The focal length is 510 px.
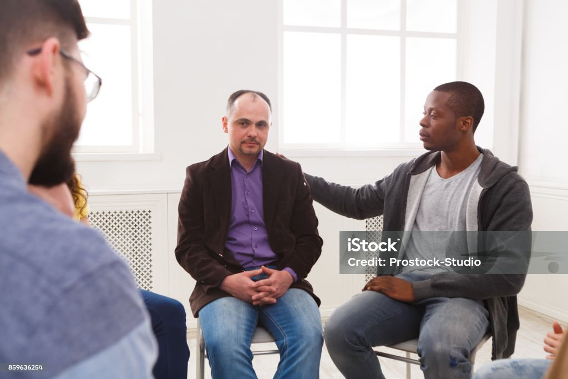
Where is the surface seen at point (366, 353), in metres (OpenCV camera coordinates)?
(0.30, 0.59, 1.86)

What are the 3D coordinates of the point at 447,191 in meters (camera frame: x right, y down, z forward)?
(0.66, 0.01, 2.07)

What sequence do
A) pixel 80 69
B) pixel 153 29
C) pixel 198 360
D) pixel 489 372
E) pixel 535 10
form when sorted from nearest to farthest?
pixel 80 69, pixel 489 372, pixel 198 360, pixel 153 29, pixel 535 10

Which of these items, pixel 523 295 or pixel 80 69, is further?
pixel 523 295

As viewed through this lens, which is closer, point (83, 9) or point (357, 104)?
point (83, 9)

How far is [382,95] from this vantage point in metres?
3.79

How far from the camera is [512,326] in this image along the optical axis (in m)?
1.91

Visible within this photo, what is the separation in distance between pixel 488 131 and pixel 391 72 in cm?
82

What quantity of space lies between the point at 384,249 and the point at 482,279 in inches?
18.4

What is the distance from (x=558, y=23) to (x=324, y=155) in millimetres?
1739

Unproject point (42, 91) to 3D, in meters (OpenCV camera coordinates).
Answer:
(-0.29, -0.12, 0.61)

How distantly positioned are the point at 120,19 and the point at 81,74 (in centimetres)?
283

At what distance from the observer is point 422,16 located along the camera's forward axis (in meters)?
3.83

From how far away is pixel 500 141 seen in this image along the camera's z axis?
143 inches

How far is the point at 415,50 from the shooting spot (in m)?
3.84

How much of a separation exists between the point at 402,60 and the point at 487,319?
2.42 m

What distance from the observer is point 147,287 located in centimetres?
309

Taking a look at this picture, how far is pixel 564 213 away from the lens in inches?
129

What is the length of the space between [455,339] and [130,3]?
9.01 ft

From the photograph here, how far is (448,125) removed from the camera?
210 cm

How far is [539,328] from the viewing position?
3203 millimetres

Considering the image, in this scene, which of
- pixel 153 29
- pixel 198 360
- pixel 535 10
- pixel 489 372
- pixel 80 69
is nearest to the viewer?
pixel 80 69

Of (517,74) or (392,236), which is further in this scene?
(517,74)
